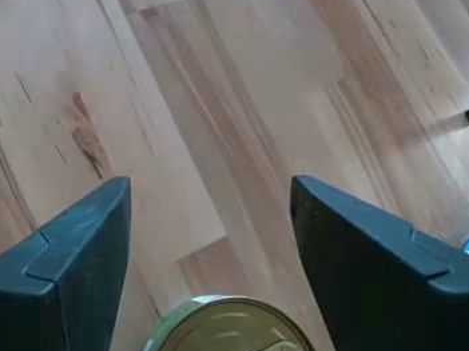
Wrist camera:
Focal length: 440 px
Question: For the hand to aim right at the gold-topped can at pixel 235,331, up or down according to its camera?
Answer: Down.

Question: is the gold-topped can at pixel 235,331 left of the jaws
Write 1 for yes and 0 for no.
Answer: 0

Question: Moving forward 3 centimetres along where it's aimed, does the hand stay short of the gold-topped can at pixel 235,331? Write 1 for yes and 0 for no.
Answer: 1

